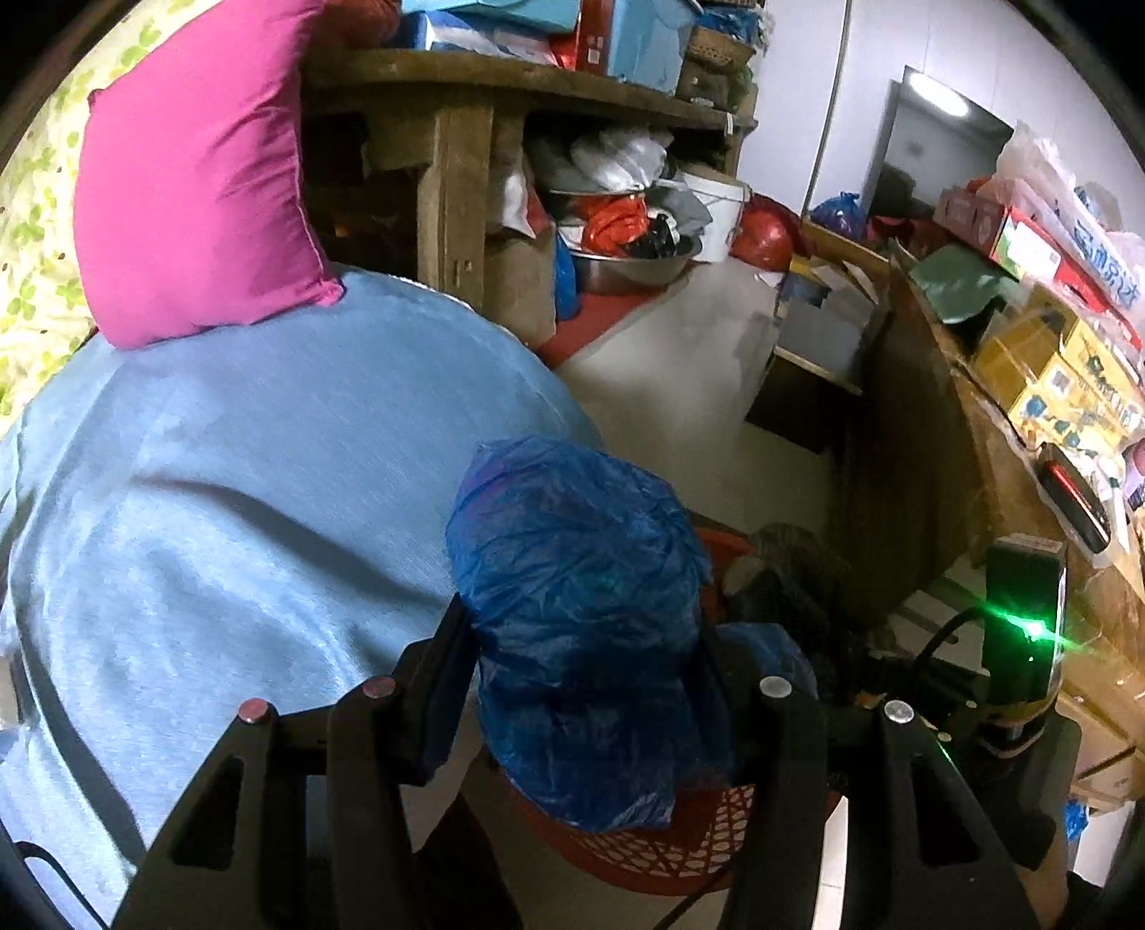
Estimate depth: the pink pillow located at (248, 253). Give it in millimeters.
Somewhere near 243 millimeters.
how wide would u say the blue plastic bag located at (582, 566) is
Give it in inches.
Somewhere near 2.1 inches.
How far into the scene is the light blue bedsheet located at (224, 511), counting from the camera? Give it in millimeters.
That's 181 millimeters.
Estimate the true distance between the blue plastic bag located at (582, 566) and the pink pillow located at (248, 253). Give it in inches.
Somewhere around 14.4 inches.
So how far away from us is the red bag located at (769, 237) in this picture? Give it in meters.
Close to 1.431 meters.
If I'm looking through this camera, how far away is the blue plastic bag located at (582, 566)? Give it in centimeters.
Close to 9.8 centimeters.
